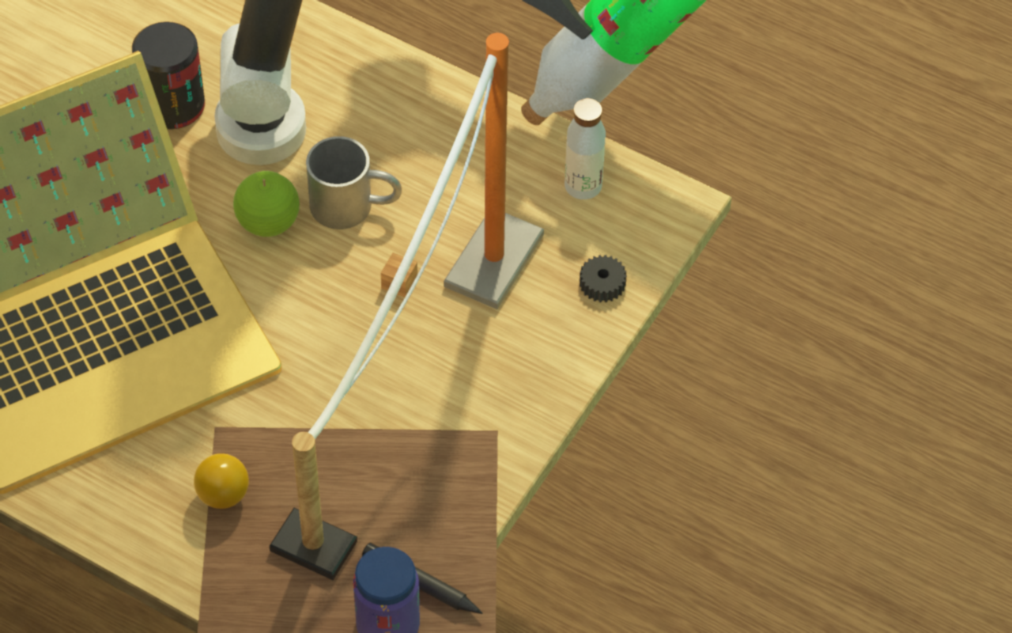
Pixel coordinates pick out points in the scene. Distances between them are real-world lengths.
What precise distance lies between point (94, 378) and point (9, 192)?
0.222 meters

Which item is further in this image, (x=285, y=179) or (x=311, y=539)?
(x=285, y=179)

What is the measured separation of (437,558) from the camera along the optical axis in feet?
8.901

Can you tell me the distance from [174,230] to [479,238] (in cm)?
33.9

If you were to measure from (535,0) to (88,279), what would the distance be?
1.887ft

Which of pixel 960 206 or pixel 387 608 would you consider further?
pixel 960 206

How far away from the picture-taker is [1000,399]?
3.557 meters

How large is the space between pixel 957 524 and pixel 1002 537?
0.060 meters

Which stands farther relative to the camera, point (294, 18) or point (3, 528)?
point (3, 528)

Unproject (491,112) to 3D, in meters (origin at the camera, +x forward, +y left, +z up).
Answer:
(2.692, 0.015, 0.208)

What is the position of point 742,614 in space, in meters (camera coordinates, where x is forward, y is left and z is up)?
(3.369, -0.302, -0.380)

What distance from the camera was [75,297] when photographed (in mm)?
2876

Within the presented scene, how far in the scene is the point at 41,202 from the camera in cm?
285.7

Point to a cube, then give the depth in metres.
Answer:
(390, 273), 2.878 metres

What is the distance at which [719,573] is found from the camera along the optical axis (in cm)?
340.2

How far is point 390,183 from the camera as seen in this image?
2911 mm

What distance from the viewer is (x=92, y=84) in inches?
111.88

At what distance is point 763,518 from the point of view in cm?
344.8

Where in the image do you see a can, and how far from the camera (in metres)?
[173, 71], 2.938 metres
